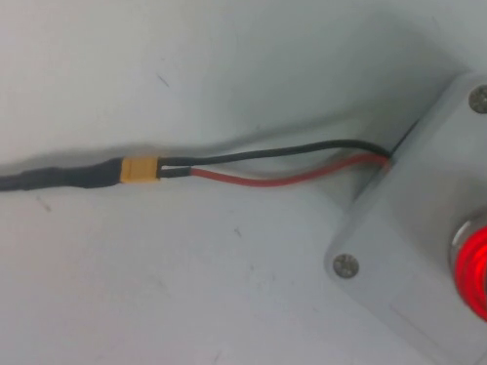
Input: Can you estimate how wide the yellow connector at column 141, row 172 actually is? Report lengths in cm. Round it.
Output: 1 centimeter
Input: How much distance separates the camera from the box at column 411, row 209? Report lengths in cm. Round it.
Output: 16 centimeters
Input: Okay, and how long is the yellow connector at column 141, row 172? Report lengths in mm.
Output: 16 millimeters
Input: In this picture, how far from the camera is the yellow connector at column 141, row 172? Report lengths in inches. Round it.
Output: 10 inches
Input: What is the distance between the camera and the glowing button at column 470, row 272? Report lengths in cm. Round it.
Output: 15 centimeters
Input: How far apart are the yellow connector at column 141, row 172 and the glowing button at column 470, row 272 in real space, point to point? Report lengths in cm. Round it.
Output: 15 centimeters
